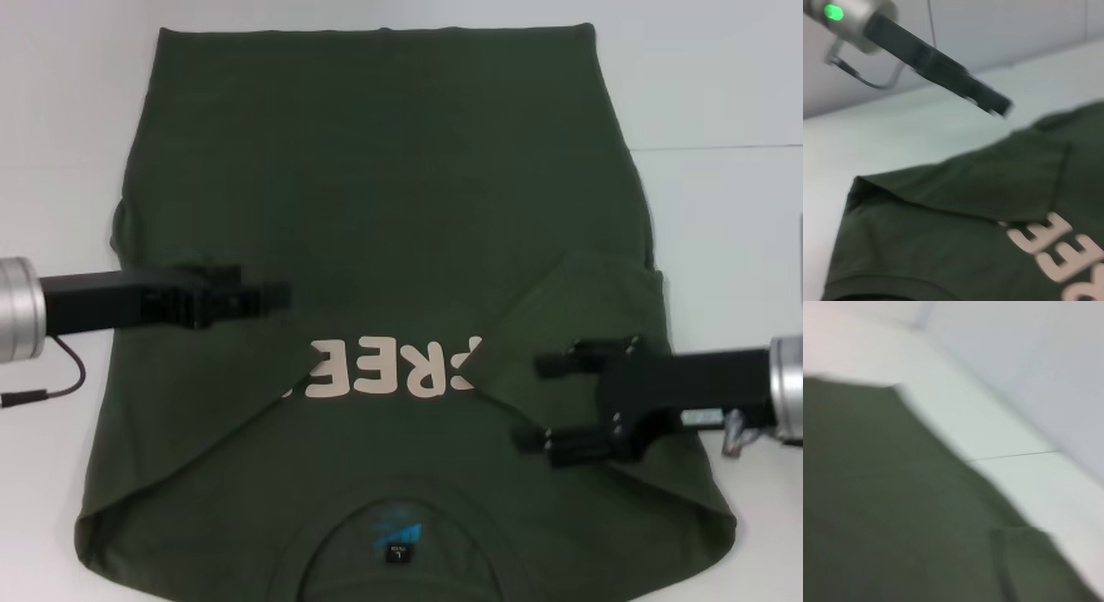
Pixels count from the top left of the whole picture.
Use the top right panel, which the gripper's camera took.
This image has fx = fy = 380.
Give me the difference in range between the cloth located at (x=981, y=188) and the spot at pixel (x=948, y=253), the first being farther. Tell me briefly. About 8.3 centimetres.
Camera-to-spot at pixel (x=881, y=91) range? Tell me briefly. 83.1 centimetres.
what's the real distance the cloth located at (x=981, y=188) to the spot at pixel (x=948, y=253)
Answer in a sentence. That's roughly 10.7 centimetres.
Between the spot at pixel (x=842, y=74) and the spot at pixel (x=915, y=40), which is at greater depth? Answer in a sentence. The spot at pixel (x=842, y=74) is further.
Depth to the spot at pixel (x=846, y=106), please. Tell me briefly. 82.0 centimetres, roughly.
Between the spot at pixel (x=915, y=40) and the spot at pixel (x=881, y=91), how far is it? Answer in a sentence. I get 41.9 centimetres.
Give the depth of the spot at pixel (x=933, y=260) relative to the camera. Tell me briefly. 36.4 centimetres.
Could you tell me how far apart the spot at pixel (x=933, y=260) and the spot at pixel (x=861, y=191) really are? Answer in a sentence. That's roughly 16.3 centimetres.
